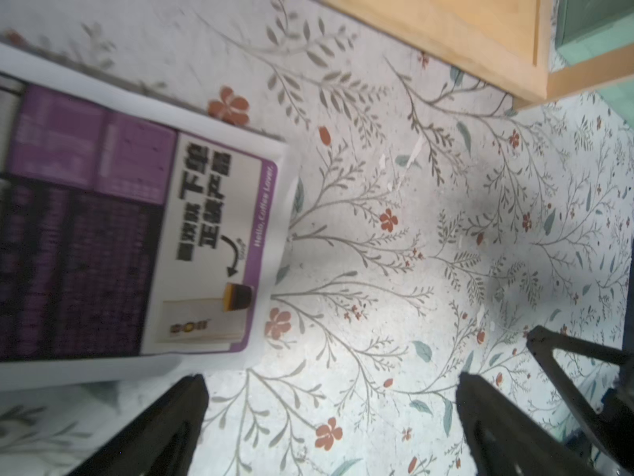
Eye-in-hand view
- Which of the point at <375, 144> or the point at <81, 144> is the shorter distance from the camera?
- The nearer one is the point at <81, 144>.
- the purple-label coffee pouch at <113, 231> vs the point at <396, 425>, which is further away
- It would be the point at <396, 425>.
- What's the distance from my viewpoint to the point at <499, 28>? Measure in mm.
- 169 millimeters from the camera.
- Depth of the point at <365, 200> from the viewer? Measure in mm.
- The depth is 155 millimeters.
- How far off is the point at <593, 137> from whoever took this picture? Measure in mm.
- The depth is 314 millimeters.
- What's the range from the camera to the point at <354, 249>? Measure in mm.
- Maybe 153 millimeters.
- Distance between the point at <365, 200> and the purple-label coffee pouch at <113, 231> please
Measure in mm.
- 117 millimeters
